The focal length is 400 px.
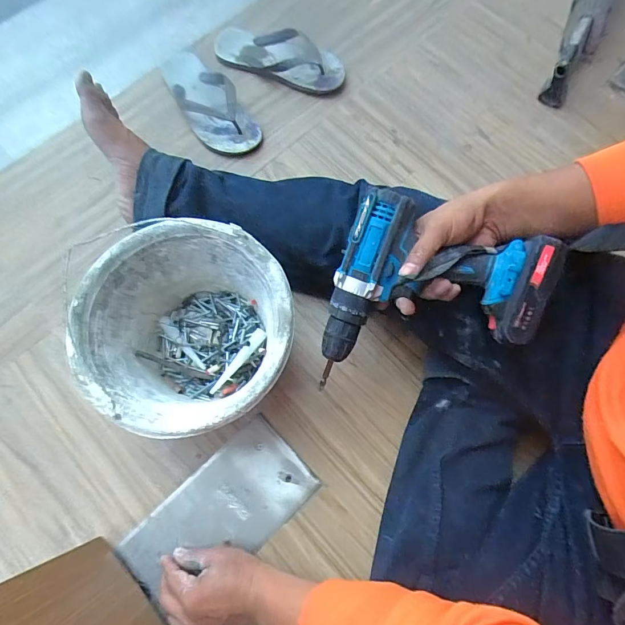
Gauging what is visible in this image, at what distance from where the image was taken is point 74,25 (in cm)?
72.8

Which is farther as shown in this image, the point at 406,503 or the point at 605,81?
the point at 605,81

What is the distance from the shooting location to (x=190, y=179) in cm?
56.2

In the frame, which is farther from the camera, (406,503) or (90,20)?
(90,20)

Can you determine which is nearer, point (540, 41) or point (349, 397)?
point (349, 397)

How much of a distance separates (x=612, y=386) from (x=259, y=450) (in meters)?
0.41

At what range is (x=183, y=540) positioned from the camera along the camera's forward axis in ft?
1.67

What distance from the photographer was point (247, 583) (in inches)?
16.78

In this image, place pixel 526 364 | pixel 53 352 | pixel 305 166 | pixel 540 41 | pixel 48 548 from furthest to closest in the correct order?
pixel 540 41, pixel 305 166, pixel 53 352, pixel 48 548, pixel 526 364

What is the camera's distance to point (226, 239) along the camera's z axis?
0.48 m

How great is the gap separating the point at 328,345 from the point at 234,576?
27.3 centimetres

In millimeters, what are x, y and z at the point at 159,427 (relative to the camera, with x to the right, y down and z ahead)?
(-159, 120, 410)

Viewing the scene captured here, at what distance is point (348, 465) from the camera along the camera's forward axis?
0.54 m

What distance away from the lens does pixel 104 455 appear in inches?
21.26

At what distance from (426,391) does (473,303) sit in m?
0.14

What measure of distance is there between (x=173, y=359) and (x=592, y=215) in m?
0.53

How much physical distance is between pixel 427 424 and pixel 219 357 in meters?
0.29

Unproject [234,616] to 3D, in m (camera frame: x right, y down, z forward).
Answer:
(-0.084, 0.327, 0.425)

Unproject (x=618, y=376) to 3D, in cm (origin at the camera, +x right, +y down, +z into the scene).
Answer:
(26.7, 5.5, 34.5)

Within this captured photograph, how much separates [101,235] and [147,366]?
245mm

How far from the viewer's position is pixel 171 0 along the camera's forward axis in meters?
0.78

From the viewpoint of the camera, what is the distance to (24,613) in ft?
1.11

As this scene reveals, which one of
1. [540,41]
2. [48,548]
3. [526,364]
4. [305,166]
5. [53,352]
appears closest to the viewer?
[526,364]
